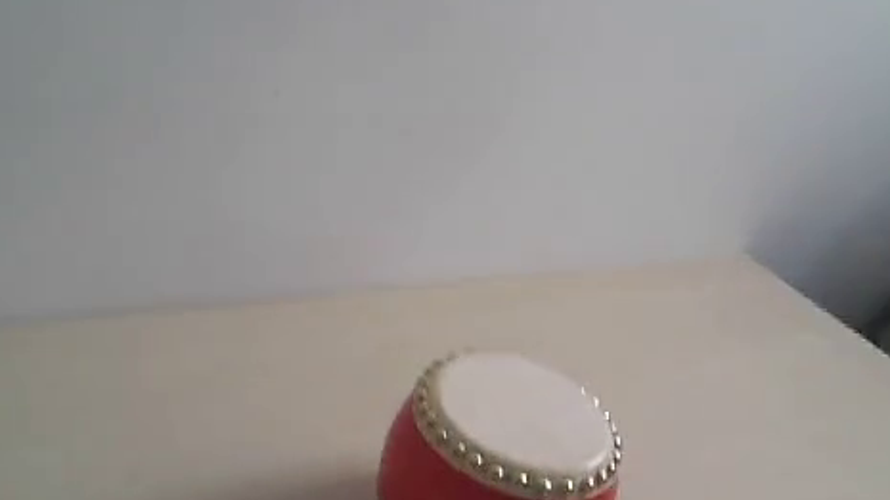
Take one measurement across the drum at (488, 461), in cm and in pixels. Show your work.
True size: about 13.2 cm
Edge pixels: (389, 434), (618, 498)
Size in pixels = sqrt((618 - 389)^2 + (498 - 434)^2) = 238 px
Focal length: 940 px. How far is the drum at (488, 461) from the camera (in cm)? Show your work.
Depth = focal length * true size / size in pixels = 940 * 13.2 / 238 = 52.1 cm
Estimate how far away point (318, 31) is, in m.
0.61
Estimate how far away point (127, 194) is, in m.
0.59
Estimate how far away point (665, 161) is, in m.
0.90
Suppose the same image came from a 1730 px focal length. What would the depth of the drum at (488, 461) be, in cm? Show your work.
Depth = focal length * true size / size in pixels = 1730 * 13.2 / 238 = 95.9 cm
